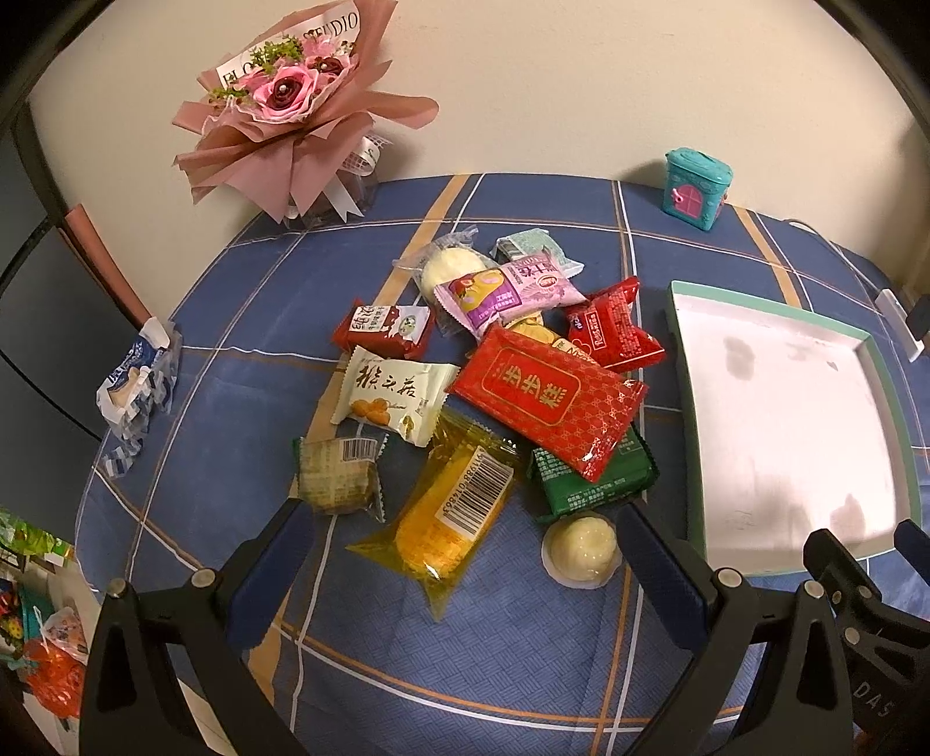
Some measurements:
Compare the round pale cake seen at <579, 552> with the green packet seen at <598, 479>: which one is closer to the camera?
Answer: It looks like the round pale cake is nearer.
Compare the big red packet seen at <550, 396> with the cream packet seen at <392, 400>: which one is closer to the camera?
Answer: It looks like the big red packet is nearer.
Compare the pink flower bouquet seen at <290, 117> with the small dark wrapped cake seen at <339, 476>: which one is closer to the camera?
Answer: It looks like the small dark wrapped cake is nearer.
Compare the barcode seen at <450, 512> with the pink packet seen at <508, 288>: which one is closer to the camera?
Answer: It looks like the barcode is nearer.
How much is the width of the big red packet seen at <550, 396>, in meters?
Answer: Best guess: 0.055 meters.
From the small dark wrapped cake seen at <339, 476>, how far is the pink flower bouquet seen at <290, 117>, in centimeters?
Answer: I get 35.3 centimeters.
